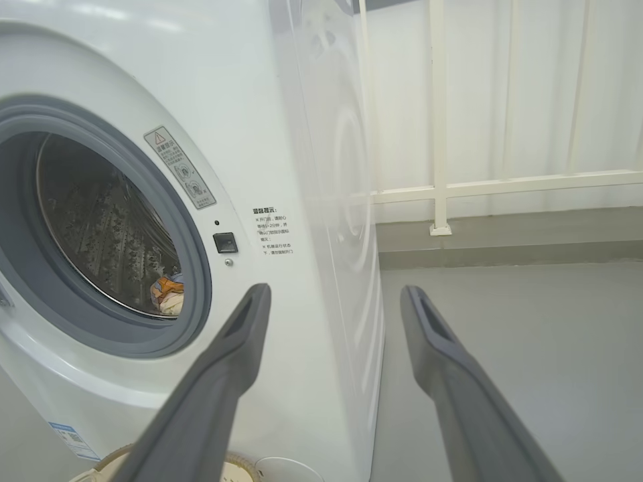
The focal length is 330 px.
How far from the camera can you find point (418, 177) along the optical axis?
1.18 m

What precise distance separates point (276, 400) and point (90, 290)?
0.35 metres

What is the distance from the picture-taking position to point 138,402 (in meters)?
0.47

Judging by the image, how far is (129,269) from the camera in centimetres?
64.9

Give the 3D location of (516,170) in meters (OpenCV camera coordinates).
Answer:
(0.642, -0.233, 1.089)

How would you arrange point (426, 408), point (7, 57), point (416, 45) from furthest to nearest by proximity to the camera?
point (416, 45), point (426, 408), point (7, 57)

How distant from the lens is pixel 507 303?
87.0 centimetres

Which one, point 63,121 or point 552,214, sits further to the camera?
point 552,214

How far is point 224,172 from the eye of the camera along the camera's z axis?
28.1 centimetres

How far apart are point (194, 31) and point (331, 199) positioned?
18.4 centimetres

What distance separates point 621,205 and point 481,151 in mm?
522

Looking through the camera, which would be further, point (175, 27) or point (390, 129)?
point (390, 129)

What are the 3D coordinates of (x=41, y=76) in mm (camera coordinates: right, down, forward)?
(-255, -150, 302)

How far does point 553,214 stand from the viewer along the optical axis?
1153 millimetres

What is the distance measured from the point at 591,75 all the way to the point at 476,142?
341 mm

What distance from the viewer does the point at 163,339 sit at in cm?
42.0

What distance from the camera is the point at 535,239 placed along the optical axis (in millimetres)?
1010

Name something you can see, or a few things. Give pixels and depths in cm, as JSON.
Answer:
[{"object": "white railing", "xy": [534, 181], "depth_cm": 105.2}]
